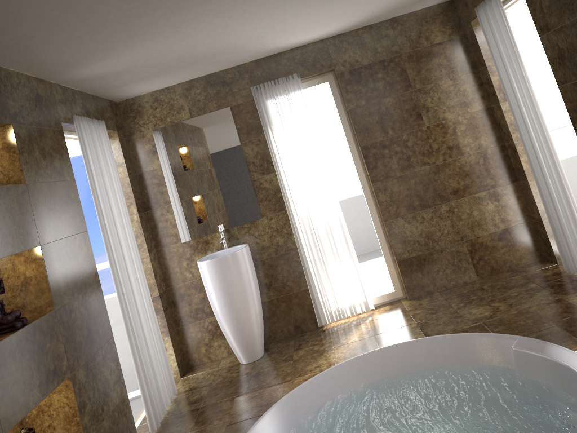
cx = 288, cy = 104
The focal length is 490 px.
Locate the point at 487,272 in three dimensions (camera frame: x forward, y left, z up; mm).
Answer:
(4325, -1764, -1488)

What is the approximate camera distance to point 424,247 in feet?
14.3

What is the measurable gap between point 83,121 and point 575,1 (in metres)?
3.40

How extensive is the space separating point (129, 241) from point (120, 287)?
484mm

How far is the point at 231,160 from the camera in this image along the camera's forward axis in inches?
178

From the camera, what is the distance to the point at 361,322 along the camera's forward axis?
4.17 metres

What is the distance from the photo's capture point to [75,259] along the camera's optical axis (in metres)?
3.05

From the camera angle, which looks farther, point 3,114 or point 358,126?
point 358,126

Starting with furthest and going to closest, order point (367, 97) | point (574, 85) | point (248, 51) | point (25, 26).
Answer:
point (367, 97) > point (248, 51) > point (574, 85) > point (25, 26)

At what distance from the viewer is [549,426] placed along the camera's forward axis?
81.3 inches

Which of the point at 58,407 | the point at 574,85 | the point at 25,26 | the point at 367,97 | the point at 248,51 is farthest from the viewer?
the point at 367,97

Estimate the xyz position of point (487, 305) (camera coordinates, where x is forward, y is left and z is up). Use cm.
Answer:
(371, -152, -153)

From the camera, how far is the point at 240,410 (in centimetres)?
296

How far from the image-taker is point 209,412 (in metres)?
3.34

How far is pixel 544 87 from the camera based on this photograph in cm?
415

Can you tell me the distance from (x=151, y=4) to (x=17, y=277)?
169 cm

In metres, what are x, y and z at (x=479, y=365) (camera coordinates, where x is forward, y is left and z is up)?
(2.72, -1.07, -1.46)

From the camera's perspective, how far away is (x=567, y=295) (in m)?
3.46

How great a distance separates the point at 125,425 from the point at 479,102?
3.74m

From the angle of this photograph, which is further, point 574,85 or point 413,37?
point 413,37

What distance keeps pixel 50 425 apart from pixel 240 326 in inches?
63.8

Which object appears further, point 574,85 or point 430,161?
point 430,161

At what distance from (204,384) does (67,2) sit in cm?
312
